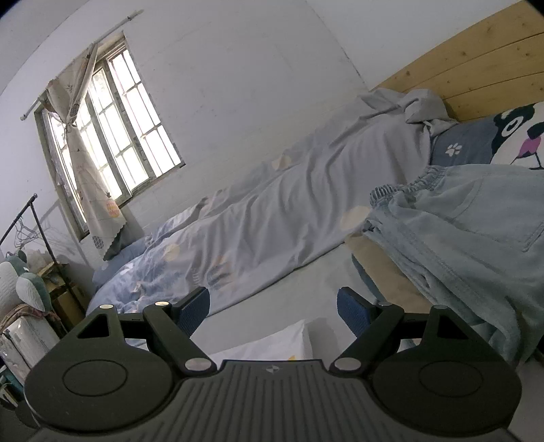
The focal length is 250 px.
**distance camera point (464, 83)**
Depth: 56.8 cm.

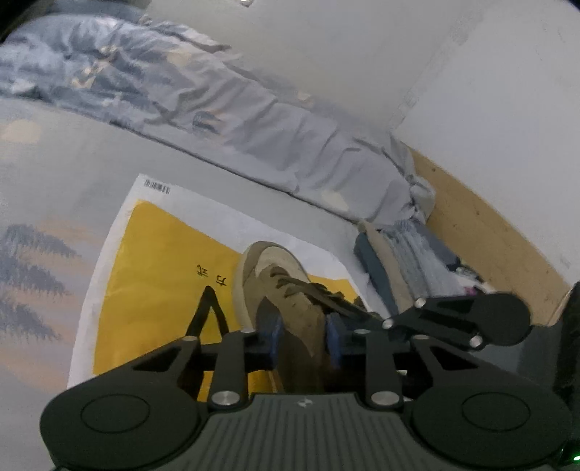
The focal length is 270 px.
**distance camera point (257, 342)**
Depth: 10.0 cm.

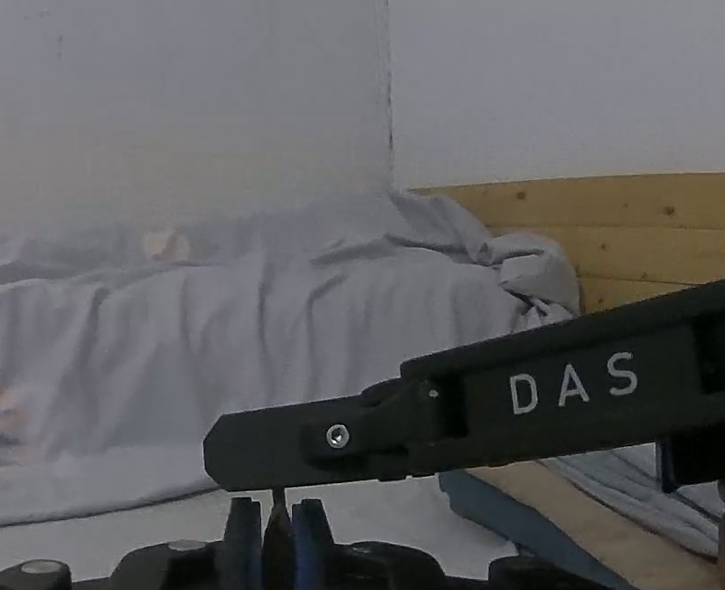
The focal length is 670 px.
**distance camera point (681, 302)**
Depth: 8.5 cm.

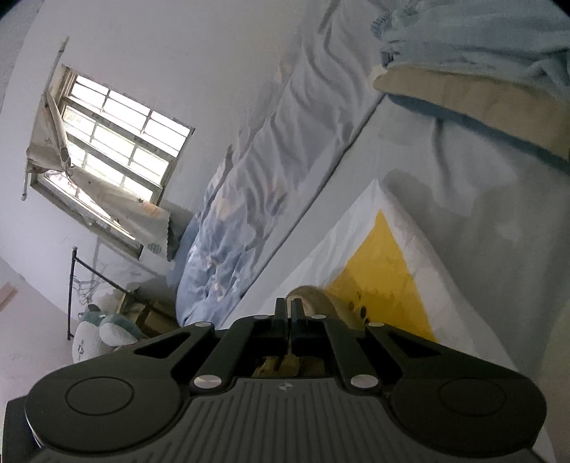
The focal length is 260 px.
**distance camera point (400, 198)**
Depth: 29.6 cm.

